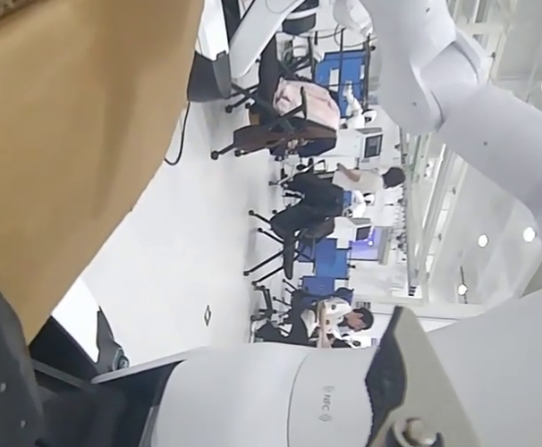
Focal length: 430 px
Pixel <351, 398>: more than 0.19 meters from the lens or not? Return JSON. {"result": true}
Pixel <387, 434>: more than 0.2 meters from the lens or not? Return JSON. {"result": false}
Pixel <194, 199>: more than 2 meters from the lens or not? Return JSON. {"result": true}
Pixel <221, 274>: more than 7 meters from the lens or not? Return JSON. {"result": false}
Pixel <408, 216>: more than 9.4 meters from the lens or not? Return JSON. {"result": false}
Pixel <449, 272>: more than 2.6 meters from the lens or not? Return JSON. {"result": true}
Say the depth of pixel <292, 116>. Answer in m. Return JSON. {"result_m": 2.77}
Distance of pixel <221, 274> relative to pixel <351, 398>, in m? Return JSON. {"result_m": 2.94}
